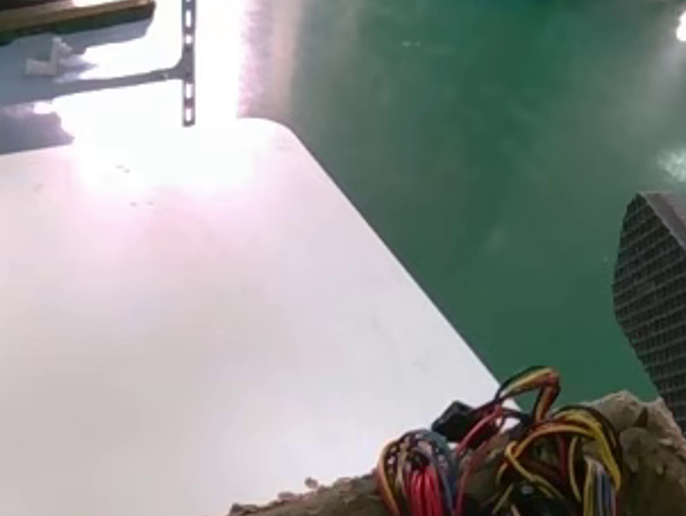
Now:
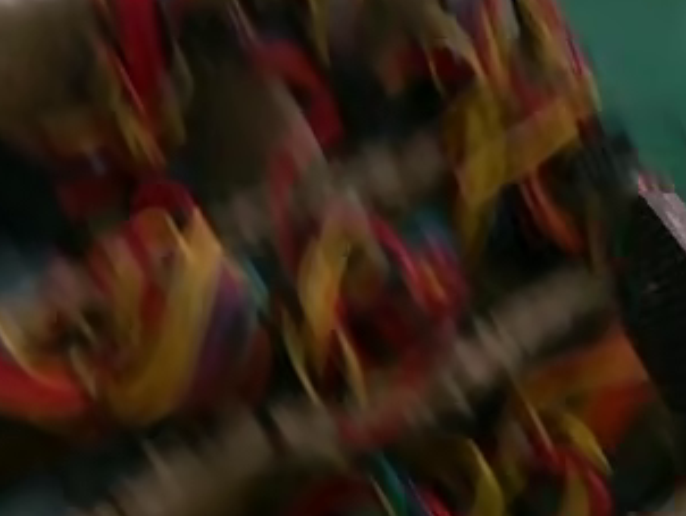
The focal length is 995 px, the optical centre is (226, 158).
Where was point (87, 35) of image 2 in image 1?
[371, 506]
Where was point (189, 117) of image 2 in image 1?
out of view
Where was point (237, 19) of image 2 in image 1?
[507, 492]
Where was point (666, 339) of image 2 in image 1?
on the gripper
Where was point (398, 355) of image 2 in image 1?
out of view
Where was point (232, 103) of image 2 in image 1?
out of view
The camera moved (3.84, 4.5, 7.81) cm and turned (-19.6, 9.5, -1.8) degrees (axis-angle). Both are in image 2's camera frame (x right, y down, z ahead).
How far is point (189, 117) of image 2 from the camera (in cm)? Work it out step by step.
Same point in image 1: out of view, so can't triangulate
Depth by eye ≈ 37.5 cm
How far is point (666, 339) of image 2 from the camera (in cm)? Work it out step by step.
Same point in image 1: it moves with the camera, so can't triangulate
Depth by eye ≈ 13.4 cm
